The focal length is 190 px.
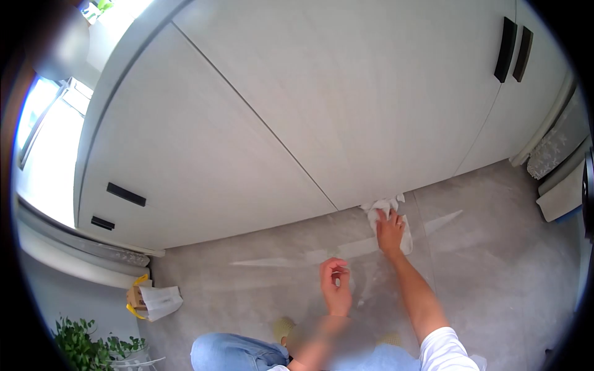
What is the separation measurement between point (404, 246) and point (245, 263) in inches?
24.36

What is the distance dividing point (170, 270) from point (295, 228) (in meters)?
0.947

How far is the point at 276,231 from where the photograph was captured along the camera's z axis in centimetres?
73.0

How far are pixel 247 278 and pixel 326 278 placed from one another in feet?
1.593

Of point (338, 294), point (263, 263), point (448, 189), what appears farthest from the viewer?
point (263, 263)

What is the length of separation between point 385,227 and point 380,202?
0.084 m

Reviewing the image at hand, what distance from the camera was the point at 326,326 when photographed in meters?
0.333

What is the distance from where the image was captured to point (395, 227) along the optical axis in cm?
55.0

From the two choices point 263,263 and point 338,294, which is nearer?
point 338,294

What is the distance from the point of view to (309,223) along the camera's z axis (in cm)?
70.4

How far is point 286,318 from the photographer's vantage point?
0.597 meters

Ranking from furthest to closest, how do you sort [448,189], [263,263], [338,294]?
[263,263] > [448,189] > [338,294]

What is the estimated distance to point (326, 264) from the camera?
0.390 meters

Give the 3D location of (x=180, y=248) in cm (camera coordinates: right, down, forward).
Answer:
(-75.9, 31.9, 92.4)

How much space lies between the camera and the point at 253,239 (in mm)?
751

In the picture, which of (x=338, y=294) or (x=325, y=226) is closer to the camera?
(x=338, y=294)

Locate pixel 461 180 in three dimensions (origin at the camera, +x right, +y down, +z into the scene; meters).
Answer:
(0.547, -0.054, 0.513)

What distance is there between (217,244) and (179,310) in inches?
23.38

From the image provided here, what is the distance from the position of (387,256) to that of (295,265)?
1.082ft

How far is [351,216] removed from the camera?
2.160 feet

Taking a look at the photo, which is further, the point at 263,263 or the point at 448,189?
the point at 263,263

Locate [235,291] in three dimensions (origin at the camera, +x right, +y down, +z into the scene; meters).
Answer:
(-0.317, 0.424, 0.723)

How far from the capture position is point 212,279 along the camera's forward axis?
783mm
